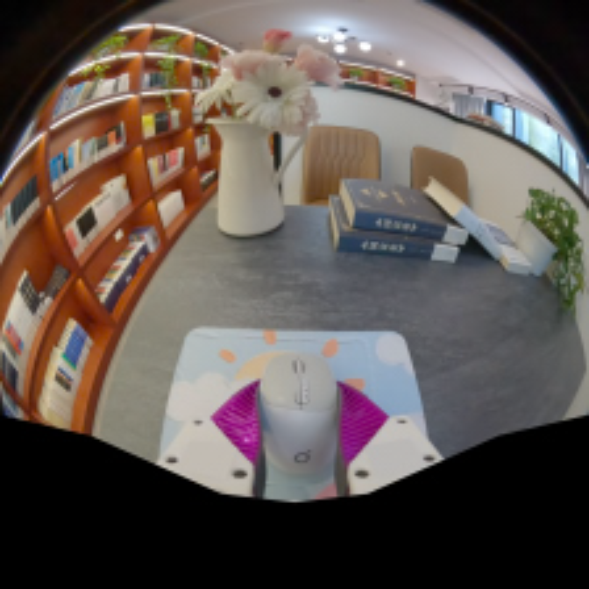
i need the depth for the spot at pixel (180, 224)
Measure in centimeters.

180.1

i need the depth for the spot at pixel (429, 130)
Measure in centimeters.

94.2

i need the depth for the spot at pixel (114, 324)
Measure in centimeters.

103.4

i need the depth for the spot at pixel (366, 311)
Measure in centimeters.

27.6

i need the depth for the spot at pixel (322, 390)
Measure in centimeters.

12.7

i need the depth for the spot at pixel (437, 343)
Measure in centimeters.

24.0

